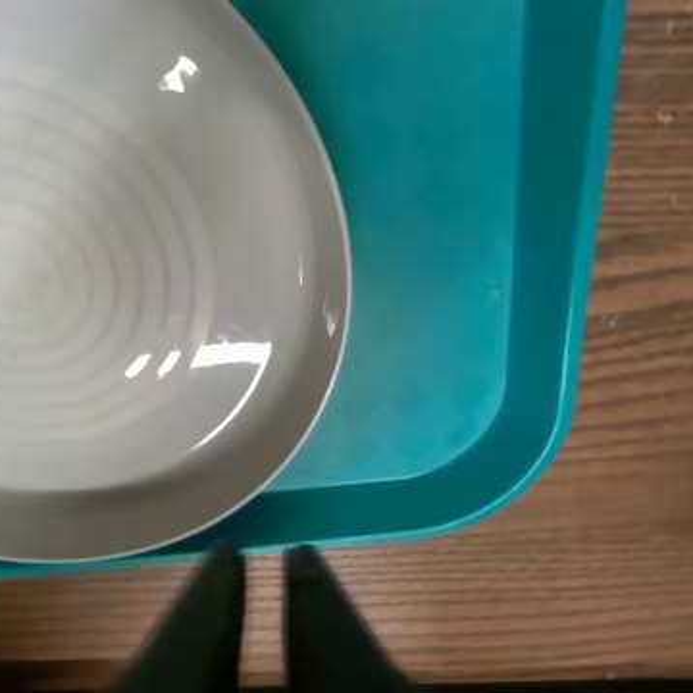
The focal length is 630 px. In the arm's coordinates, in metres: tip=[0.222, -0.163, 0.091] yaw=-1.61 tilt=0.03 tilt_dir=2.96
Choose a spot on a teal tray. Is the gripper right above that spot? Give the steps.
Teal tray: at (459, 87)
Where the gripper would land: (264, 307)
Gap right in the picture ≈ 0.048 m
Gap up in the picture ≈ 0.060 m
Picture right, in the arm's axes = (cos(yaw), sin(yaw)) = (cos(-1.61), sin(-1.61)) = (-0.039, -0.999)
Picture up, in the arm's axes = (-sin(yaw), cos(yaw)) = (0.999, -0.039)
Move = gap right * picture right + gap up * picture up = 0.048 * (-0.039, -0.999) + 0.060 * (0.999, -0.039) = (0.058, -0.050) m
New position = tip + move = (0.222, -0.163) + (0.058, -0.050) = (0.280, -0.213) m
Length of the move = sqrt(0.058^2 + (-0.050)^2) = 0.077 m
Lined up (within 0.02 m)? 0.077 >= 0.02, so no
